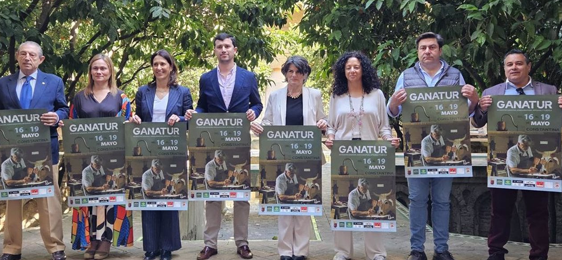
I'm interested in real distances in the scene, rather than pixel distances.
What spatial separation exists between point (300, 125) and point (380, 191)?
1.01 meters

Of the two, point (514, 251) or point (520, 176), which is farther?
point (514, 251)

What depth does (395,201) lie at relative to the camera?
597 centimetres

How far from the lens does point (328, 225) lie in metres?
10.1

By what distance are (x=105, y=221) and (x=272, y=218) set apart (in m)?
8.45

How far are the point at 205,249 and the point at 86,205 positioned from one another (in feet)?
4.15

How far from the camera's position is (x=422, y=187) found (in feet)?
19.7

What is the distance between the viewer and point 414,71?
6059 millimetres

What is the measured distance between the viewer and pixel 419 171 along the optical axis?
587 centimetres

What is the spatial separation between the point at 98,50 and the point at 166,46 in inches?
76.4

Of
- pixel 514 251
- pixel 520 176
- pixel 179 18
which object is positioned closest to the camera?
pixel 520 176

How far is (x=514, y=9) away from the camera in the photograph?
6.00 metres

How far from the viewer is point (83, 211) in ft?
20.8

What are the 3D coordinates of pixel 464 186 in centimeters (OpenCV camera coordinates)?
(485, 150, 1635)

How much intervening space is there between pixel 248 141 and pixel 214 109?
20.5 inches

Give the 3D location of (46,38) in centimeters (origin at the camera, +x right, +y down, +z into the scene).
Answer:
(-327, -127, 868)

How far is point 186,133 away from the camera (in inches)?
243

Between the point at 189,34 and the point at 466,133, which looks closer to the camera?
the point at 466,133

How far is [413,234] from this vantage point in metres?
6.15

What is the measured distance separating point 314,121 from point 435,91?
122 centimetres

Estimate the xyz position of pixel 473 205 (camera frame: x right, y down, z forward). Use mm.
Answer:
(5079, 1999, 16348)

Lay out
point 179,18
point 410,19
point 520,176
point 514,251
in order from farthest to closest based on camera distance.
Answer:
point 179,18
point 410,19
point 514,251
point 520,176

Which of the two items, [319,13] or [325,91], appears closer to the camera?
[319,13]
